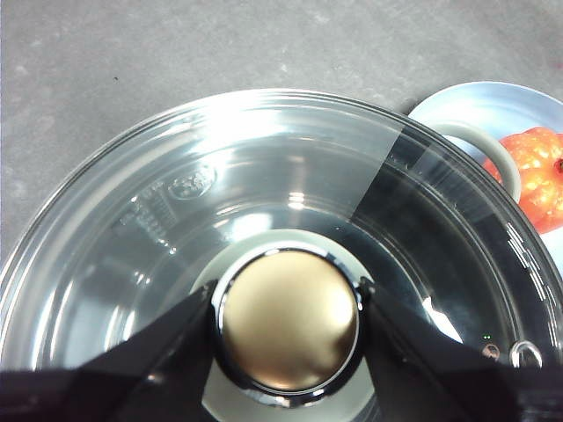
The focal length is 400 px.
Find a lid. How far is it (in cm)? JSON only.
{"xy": [186, 191], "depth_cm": 21.4}
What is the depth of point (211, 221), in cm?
23.2
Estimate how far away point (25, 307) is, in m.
0.17
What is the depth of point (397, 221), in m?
0.22
